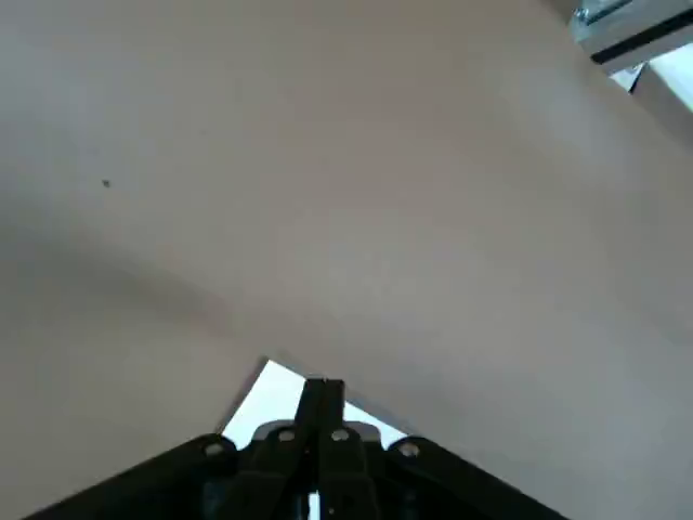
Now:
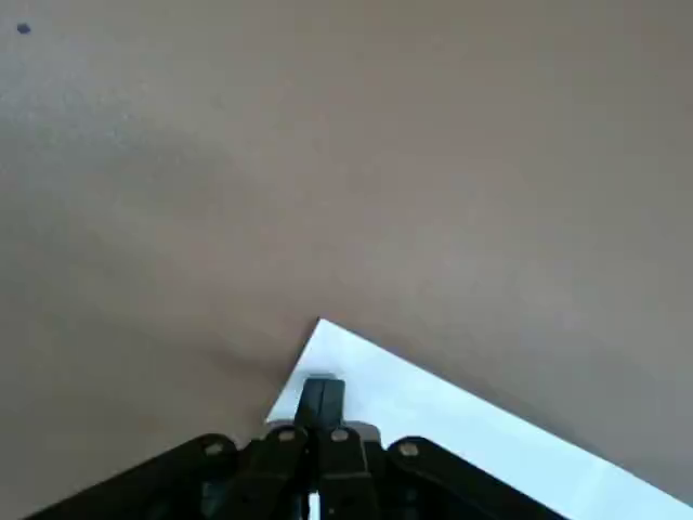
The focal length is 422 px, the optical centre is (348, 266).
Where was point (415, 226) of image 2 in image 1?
[331, 304]
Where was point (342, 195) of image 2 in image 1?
[289, 284]
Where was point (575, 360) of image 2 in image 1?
[424, 386]
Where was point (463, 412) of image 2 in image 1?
[353, 415]
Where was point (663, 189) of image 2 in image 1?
[483, 286]
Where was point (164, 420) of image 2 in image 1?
[170, 413]
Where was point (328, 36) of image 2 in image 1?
[288, 191]
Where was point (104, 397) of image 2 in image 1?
[135, 397]
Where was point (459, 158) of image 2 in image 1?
[361, 264]
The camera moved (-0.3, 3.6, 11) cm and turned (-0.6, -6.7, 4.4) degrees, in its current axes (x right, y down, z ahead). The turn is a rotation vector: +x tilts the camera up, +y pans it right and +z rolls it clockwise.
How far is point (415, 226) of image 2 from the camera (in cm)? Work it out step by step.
Match in image 1: (331, 304)
Lens distortion: small
Corrected for the turn = (331, 304) rotated by (0.6, 6.7, -4.4) degrees = (383, 299)
Parallax in y = 299 - 226 = 73 px
Pixels from centre = 299 - 266 = 33 px
Depth = (focal length * move down - pixels from centre * move ahead) / parallax = (422 * 3.6 - 33 * 11) / 73 = (1519.2 - 363) / 73 = 1156.2 / 73 = 15.8 cm
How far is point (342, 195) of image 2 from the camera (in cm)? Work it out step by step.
Match in image 1: (289, 284)
Lens distortion: small
Corrected for the turn = (289, 284) rotated by (0.6, 6.7, -4.4) degrees = (340, 282)
Parallax in y = 282 - 195 = 87 px
Pixels from centre = 282 - 266 = 16 px
Depth = (focal length * move down - pixels from centre * move ahead) / parallax = (422 * 3.6 - 16 * 11) / 87 = (1519.2 - 176) / 87 = 1343.2 / 87 = 15.4 cm
